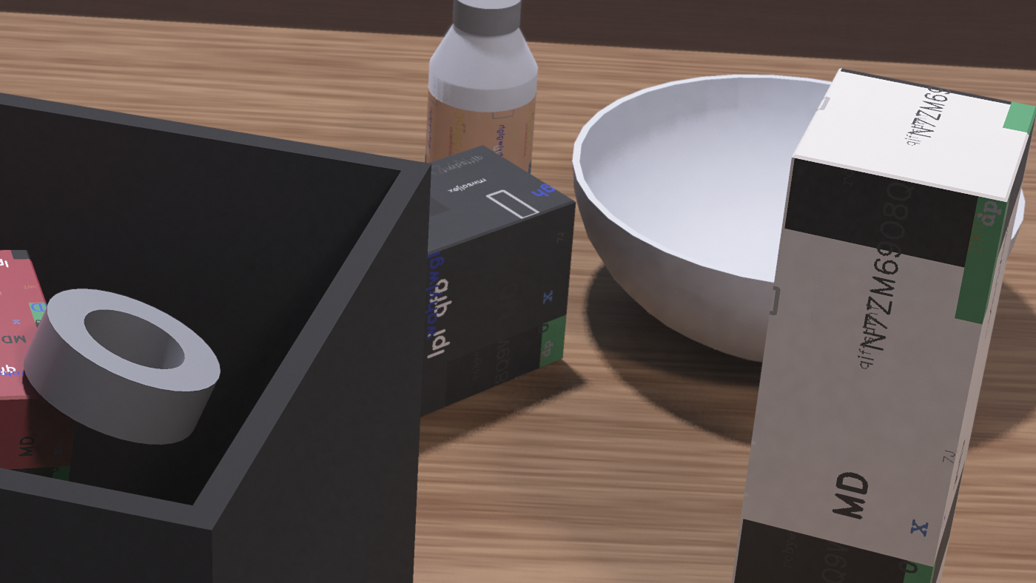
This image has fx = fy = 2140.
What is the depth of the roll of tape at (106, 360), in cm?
61.6
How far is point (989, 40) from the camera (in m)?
2.749
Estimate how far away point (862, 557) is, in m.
0.698
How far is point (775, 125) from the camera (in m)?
0.999
